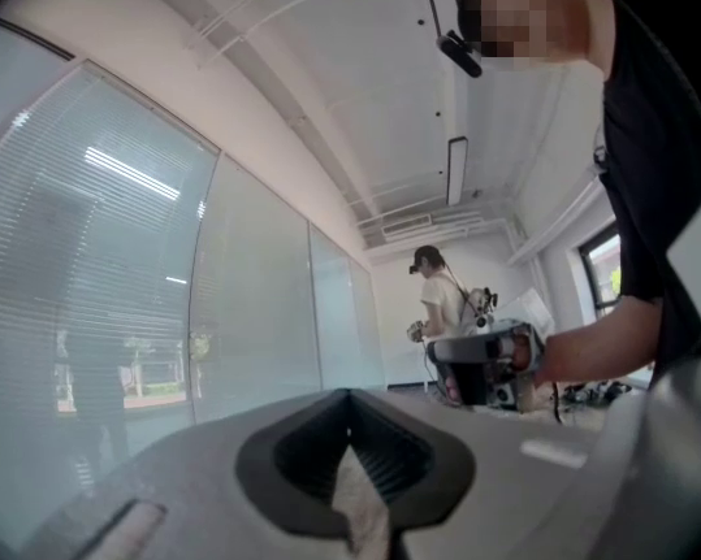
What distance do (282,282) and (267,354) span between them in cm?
52.0

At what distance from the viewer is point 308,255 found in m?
1.792

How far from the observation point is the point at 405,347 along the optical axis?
3.374m

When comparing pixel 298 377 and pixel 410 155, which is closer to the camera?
pixel 298 377

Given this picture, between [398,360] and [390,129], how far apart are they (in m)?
3.572

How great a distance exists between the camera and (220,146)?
3.194 feet

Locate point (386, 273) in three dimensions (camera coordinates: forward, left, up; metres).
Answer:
(3.885, -0.727, 0.133)

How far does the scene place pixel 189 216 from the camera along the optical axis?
0.763 m

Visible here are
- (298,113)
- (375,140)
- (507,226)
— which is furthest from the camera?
(507,226)

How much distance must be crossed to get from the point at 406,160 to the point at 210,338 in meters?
3.120

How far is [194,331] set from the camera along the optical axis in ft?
2.205

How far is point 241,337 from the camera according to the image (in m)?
0.901

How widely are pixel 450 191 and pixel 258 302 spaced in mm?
2616

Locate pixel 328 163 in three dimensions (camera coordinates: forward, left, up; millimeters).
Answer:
(2602, 300, 1693)

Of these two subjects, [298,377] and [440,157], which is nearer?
[298,377]

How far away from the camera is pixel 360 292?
299.1 cm

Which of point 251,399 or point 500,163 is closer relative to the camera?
point 251,399

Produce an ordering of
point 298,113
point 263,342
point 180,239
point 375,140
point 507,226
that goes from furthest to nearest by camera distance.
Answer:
point 507,226 → point 375,140 → point 298,113 → point 263,342 → point 180,239

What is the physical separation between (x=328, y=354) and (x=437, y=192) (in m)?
3.298

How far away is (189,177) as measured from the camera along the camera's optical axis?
776mm

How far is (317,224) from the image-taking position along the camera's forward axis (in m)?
2.136

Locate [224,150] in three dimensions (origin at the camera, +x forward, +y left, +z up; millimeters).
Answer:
(1006, 799, 861)

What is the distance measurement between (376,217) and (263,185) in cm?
256.2
